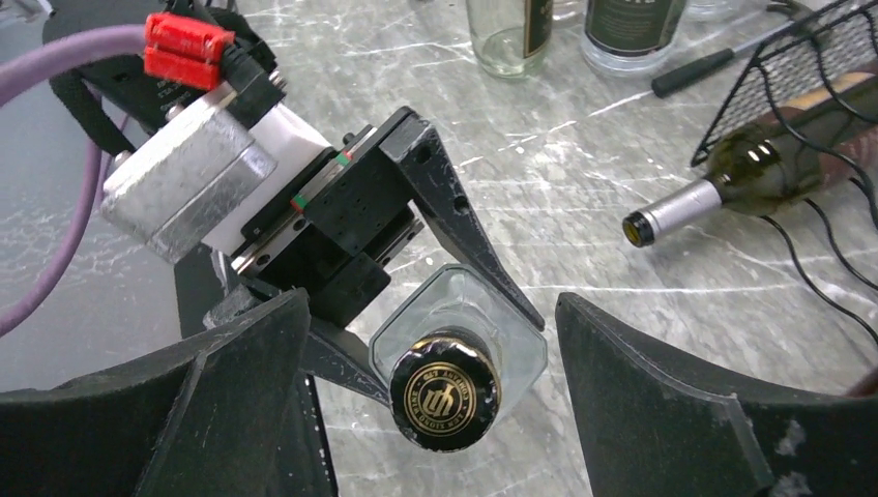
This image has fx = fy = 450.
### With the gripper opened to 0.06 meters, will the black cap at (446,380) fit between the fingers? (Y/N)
Y

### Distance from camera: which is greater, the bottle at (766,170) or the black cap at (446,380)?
The bottle, it's more distant.

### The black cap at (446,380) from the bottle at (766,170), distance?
approx 33.7 centimeters

